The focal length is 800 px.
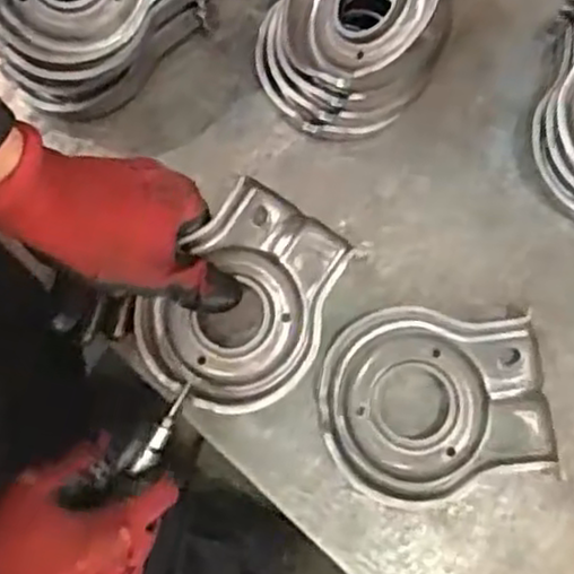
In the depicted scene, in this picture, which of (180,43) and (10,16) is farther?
(180,43)

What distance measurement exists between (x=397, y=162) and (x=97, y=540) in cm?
27.1

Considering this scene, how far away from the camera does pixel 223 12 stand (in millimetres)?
517

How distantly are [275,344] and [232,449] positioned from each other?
64mm

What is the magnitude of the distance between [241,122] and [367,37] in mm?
106

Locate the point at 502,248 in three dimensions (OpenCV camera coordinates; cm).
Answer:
(12.9, -2.4, 47.8)

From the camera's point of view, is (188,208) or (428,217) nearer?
(188,208)

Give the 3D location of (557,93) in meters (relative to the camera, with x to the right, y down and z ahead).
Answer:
(0.157, -0.112, 0.449)

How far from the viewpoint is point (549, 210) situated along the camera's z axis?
0.482 m

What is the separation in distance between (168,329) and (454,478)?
0.578 ft

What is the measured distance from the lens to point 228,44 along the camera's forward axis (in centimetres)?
51.6

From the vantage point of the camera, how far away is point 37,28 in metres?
0.439

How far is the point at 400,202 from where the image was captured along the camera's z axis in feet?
1.601

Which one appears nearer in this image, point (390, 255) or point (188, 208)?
point (188, 208)

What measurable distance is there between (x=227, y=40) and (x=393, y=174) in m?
0.144

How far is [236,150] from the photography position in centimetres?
49.1

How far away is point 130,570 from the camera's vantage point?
1.397 feet

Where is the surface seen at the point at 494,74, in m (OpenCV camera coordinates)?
(0.136, -0.140, 0.507)

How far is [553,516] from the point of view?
45.2cm

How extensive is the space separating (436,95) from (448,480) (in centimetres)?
23.6

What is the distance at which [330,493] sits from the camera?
1.505 feet
